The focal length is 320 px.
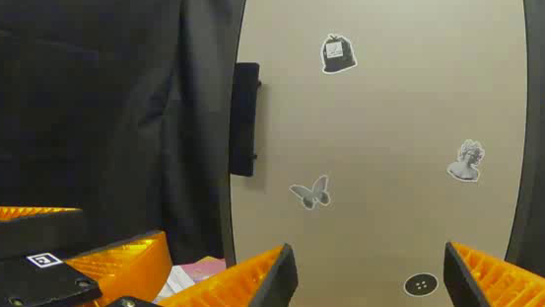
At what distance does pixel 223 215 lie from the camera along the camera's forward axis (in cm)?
43.9

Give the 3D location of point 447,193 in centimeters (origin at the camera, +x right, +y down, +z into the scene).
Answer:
(19.5, 5.9, 31.9)

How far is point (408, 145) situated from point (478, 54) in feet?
0.48

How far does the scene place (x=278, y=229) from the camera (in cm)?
40.9

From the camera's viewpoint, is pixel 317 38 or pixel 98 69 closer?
pixel 317 38

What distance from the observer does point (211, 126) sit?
1.14m

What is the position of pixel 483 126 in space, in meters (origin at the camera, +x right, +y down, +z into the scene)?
(0.230, -0.028, 0.290)

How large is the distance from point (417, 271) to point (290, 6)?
0.42 meters

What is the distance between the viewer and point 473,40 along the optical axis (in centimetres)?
27.8

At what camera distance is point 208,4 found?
3.780ft

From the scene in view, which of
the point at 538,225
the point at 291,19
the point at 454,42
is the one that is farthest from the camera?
the point at 538,225

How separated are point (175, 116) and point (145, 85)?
179 mm

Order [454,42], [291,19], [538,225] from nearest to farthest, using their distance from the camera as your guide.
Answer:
[454,42], [291,19], [538,225]

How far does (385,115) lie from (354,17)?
138mm

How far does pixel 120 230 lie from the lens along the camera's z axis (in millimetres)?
1011

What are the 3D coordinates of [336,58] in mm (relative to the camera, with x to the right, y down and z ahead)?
(72, -125, 346)

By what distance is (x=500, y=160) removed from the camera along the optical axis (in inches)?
11.29

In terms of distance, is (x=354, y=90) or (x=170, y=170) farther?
(x=170, y=170)

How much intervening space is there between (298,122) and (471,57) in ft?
0.73

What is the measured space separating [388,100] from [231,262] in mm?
339

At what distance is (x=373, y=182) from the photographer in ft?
1.15

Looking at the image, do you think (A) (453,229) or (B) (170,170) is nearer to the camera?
(A) (453,229)

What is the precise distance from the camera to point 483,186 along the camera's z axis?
0.30m
